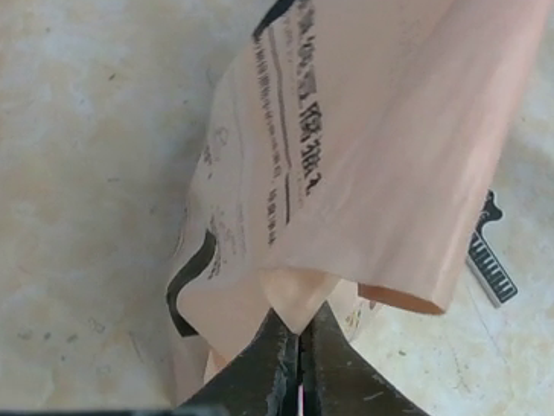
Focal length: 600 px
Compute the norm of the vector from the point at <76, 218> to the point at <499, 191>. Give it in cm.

About 32 cm

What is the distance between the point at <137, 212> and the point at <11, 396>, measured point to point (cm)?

About 13 cm

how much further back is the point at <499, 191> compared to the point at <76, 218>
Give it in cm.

About 11 cm

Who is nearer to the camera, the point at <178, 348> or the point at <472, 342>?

The point at <178, 348>

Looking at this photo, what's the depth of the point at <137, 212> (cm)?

About 38 cm

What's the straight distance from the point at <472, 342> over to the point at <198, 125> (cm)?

About 25 cm

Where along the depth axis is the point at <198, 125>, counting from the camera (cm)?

About 41 cm

